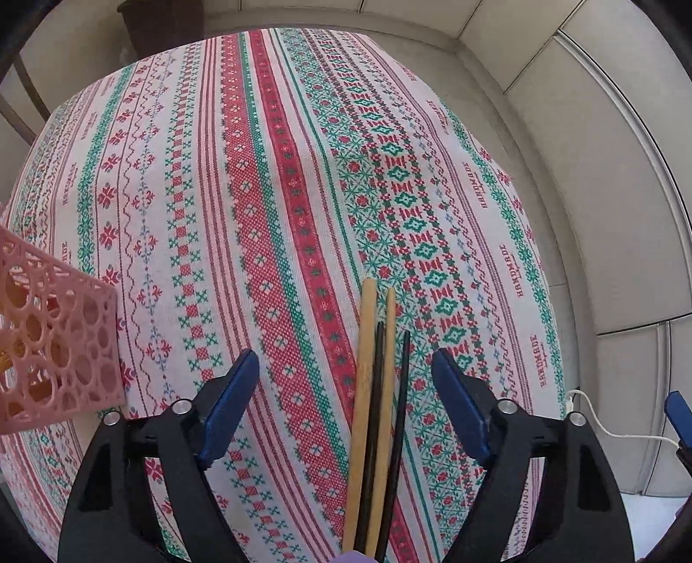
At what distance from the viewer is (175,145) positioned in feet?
0.44

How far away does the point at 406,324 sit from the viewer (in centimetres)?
14.6

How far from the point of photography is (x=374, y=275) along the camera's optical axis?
0.488 feet

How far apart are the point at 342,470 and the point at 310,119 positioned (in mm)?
215

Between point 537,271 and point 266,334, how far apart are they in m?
0.20

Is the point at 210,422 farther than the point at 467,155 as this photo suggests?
No

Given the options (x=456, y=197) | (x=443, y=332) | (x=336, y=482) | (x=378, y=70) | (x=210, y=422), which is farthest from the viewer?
(x=378, y=70)

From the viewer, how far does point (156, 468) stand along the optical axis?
0.311 ft

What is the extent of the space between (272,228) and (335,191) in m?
0.04

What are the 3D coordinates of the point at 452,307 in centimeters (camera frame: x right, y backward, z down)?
(6.4, -15.3, 1.6)

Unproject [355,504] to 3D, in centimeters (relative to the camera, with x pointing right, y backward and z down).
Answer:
(0.5, -10.9, 12.0)

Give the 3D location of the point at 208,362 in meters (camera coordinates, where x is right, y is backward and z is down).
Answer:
(-0.069, -0.119, 0.041)

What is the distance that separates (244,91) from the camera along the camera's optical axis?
0.514 ft

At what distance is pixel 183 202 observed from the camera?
0.13 meters

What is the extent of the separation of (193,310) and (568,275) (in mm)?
779

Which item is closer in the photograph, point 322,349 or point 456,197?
point 322,349

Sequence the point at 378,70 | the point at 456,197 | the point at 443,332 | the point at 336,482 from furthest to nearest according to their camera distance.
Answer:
the point at 378,70 → the point at 456,197 → the point at 443,332 → the point at 336,482

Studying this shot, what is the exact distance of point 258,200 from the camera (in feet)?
0.46

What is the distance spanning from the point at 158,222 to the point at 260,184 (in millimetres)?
65

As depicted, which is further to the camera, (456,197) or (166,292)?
(456,197)

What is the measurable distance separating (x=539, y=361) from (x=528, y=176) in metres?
0.70

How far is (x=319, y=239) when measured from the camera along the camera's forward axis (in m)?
0.15

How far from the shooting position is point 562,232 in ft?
1.75
